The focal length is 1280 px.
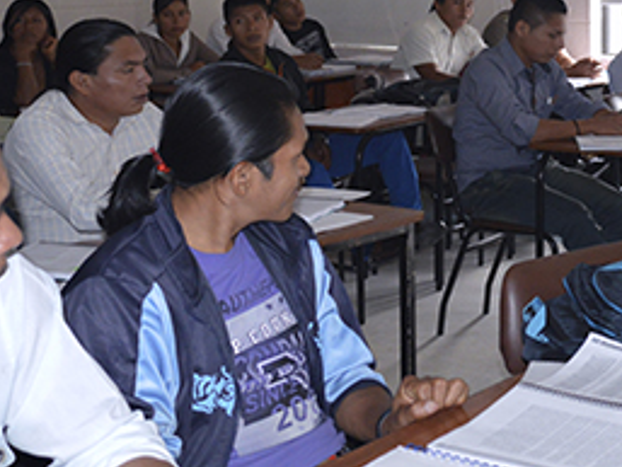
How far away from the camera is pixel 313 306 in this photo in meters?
1.86

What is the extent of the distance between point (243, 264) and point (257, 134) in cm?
19

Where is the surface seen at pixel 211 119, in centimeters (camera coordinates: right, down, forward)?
(-13, -15, 175)

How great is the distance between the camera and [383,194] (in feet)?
16.8

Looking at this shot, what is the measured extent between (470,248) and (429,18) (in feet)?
7.90

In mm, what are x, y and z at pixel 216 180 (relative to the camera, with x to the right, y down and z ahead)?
(-126, -72, 1747)

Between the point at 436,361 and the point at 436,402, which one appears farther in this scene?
the point at 436,361

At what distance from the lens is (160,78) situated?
258 inches

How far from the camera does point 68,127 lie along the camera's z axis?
313 centimetres

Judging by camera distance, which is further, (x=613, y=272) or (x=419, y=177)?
(x=419, y=177)

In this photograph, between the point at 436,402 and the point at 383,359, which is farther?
the point at 383,359

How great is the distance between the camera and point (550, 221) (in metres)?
4.17

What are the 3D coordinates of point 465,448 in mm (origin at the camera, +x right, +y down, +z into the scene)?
(177, 245, 1459)

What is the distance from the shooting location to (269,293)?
1.81 metres

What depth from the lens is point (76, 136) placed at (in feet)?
10.3

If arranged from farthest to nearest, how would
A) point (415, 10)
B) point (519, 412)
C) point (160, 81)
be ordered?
point (415, 10) → point (160, 81) → point (519, 412)

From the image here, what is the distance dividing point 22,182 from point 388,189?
2174 mm

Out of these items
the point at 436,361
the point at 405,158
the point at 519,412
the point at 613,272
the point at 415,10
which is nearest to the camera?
the point at 519,412

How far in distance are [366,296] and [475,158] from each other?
2.62 feet

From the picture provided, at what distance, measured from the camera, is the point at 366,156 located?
5.07 metres

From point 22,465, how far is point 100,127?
1.38 meters

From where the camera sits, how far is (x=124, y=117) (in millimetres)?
3263

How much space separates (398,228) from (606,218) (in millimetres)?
1317
